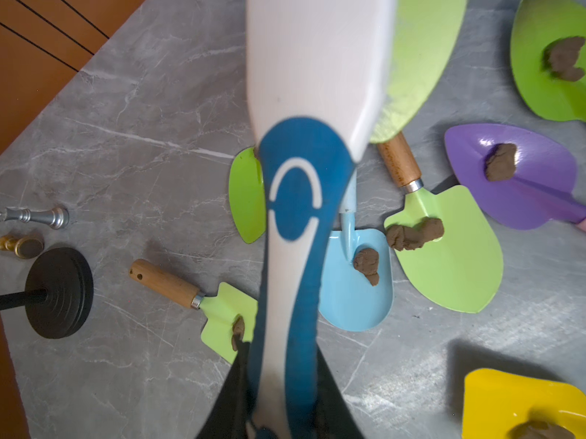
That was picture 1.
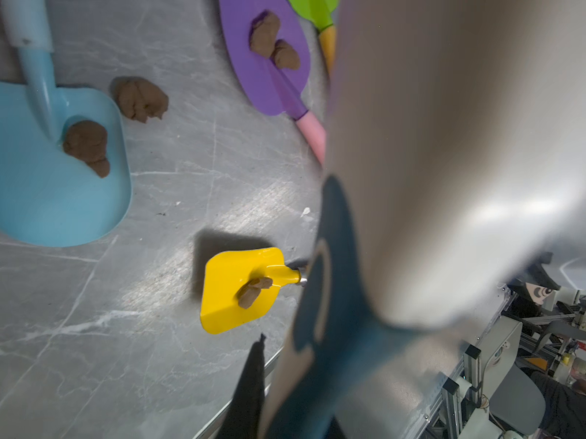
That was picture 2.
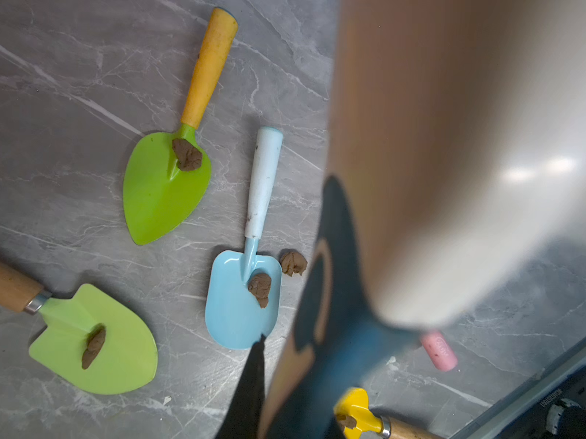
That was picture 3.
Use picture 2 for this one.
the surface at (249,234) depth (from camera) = 0.23 metres
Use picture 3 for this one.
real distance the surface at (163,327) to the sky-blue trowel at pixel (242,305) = 0.08 metres
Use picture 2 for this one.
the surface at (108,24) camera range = 0.14 metres
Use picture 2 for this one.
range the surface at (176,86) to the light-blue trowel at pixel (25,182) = 0.10 metres
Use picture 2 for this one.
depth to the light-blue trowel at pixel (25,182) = 0.13 metres
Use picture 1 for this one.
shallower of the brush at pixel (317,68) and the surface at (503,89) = the brush at pixel (317,68)
